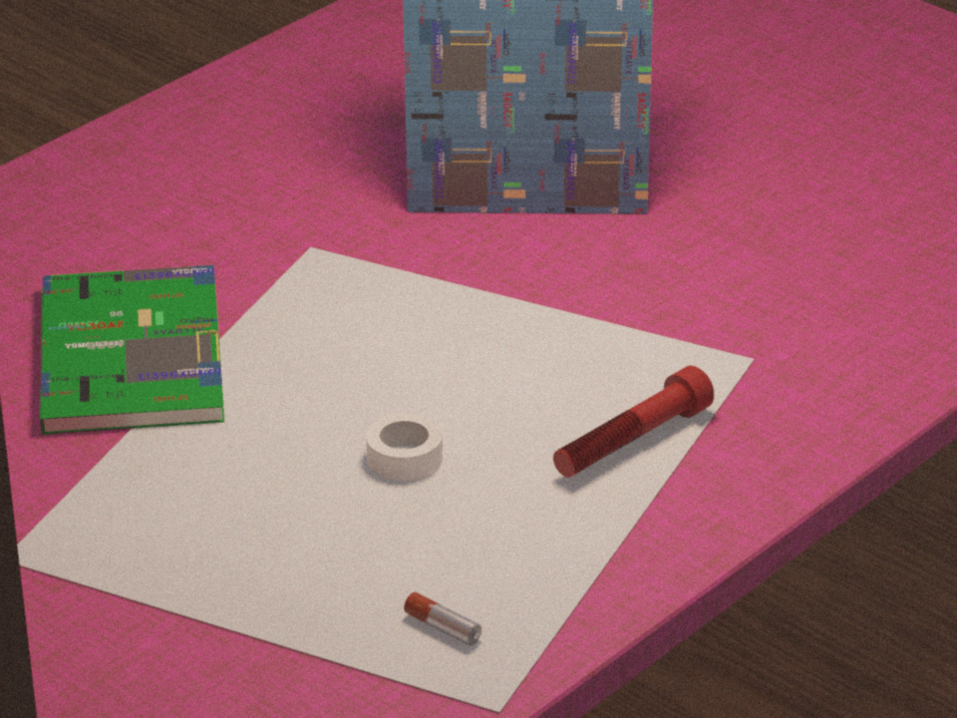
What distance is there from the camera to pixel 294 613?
1.87 m

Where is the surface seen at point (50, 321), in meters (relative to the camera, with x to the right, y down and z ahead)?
(-0.293, -0.026, 2.118)

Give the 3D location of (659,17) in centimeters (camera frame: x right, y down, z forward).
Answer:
(14.7, -27.8, 251.2)

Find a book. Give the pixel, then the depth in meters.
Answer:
(130, 350), 2.088 meters

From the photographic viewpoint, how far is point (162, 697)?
1810 mm

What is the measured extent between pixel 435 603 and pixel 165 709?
175 mm

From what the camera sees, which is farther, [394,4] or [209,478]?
[394,4]

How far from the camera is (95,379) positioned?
205.9cm

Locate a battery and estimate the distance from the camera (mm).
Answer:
(443, 618), 1847 mm

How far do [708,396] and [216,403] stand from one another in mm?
323

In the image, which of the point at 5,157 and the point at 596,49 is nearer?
the point at 596,49

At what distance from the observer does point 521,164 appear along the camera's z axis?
88.00 inches

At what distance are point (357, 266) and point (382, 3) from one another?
40.7 centimetres

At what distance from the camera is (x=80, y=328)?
2.11m

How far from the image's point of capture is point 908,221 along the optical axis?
2.25 meters

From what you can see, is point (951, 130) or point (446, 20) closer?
point (446, 20)

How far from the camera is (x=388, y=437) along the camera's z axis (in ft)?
6.59

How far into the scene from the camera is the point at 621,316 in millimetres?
2144

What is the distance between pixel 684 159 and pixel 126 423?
1.706ft
